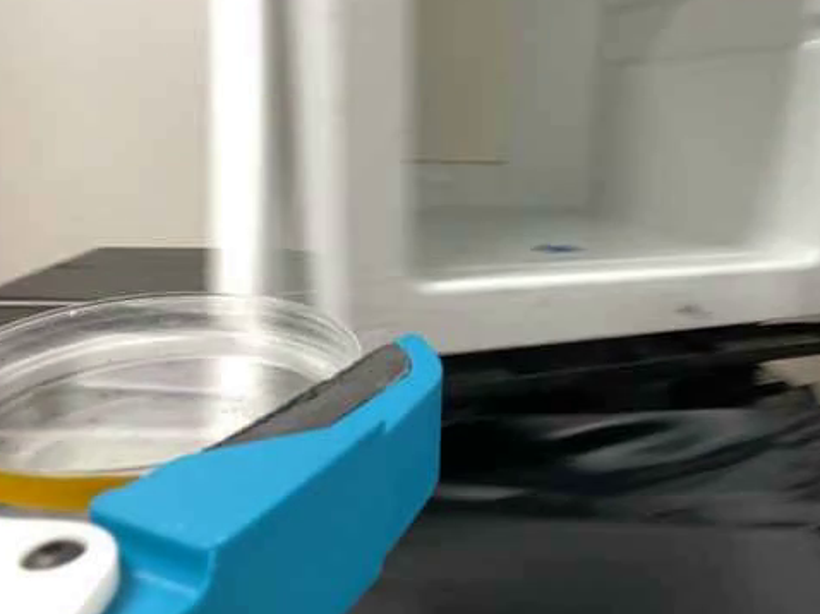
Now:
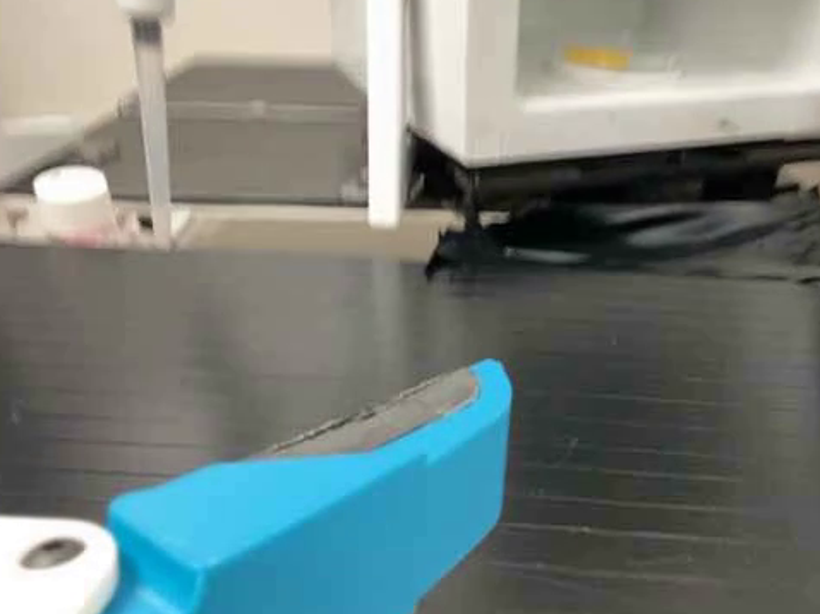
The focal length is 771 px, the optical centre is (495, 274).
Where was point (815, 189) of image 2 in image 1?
[808, 388]
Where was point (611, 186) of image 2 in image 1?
[550, 390]
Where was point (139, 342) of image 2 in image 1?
out of view
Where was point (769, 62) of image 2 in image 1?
[734, 239]
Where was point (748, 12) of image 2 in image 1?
[704, 185]
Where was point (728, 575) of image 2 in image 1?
out of view
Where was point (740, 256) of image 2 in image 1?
[726, 485]
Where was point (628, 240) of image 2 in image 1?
[575, 465]
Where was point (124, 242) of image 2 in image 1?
out of view
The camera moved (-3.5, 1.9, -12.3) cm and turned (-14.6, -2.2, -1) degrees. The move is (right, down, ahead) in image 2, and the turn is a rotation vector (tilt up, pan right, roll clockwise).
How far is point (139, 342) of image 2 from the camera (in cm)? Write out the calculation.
Same point in image 1: out of view, so can't triangulate
Estimated depth ≈ 37.3 cm
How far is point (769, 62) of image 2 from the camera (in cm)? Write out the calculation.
Same point in image 1: (734, 239)
Lens distortion: small
With the camera's turn undone = (734, 239) rotated by (14.6, 2.2, 1) degrees = (781, 38)
Shift in y = 38 - 62 = -24 px
Pixels from centre = 38 - 274 = -236 px
Depth = (focal length · move down - pixels from centre · move ahead) / shift = (771 · 1.9 - (-236) · (-12.3)) / (-24) = (1464.9 - 2902.8) / (-24) = -1437.9 / (-24) = 59.9 cm
